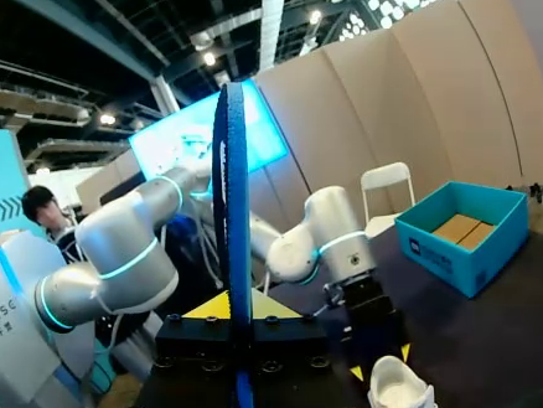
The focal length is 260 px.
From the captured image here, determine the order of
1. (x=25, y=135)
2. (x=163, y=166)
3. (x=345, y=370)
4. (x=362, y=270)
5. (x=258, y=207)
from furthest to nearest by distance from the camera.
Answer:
(x=25, y=135)
(x=258, y=207)
(x=163, y=166)
(x=345, y=370)
(x=362, y=270)

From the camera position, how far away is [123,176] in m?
2.279

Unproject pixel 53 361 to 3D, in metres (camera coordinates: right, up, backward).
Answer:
(-0.383, -0.299, -0.284)

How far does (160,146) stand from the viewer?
5.760ft

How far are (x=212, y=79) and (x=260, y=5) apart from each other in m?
2.607

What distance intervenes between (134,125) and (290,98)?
486.7cm

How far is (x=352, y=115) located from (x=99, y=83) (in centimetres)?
457.3

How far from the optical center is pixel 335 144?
2.111 metres

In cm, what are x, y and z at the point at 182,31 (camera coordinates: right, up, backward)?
(-161.2, 330.1, -398.9)

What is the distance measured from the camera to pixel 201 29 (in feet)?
12.870

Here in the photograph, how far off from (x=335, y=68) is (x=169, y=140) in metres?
1.486

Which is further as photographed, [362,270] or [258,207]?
[258,207]

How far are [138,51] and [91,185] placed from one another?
10.244 ft

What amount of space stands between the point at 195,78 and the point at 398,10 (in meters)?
4.783

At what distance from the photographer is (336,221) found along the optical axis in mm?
477

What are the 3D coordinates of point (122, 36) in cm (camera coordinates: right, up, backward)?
(-246.2, 285.8, -322.1)

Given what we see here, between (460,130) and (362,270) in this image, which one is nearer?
(362,270)

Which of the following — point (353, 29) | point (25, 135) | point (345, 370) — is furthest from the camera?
point (353, 29)

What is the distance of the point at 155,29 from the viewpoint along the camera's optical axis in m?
3.568

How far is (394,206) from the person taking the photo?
2194mm

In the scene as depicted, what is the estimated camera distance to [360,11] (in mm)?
4185

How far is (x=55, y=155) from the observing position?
4383 millimetres

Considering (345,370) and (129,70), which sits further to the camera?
(129,70)
